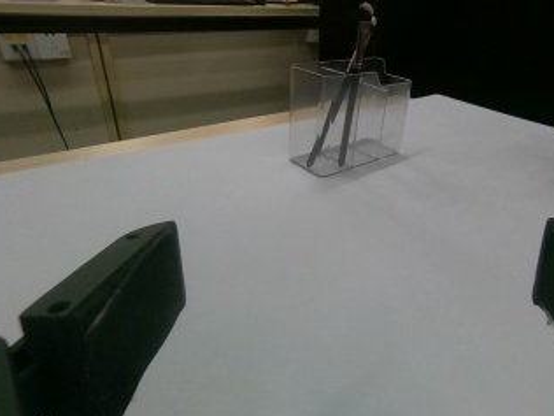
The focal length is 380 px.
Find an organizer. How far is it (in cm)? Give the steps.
Location: (348, 106)
Endpoints: (349, 72), (349, 167)
Size in pixels = 167 - 72 = 95 px
Physical size ≈ 9.7 cm
Distance = focal length * physical size / size in pixels = 380 * 9.7 / 95 = 38.8 cm
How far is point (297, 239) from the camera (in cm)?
29.4
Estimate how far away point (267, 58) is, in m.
1.67
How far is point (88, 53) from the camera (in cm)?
123.1
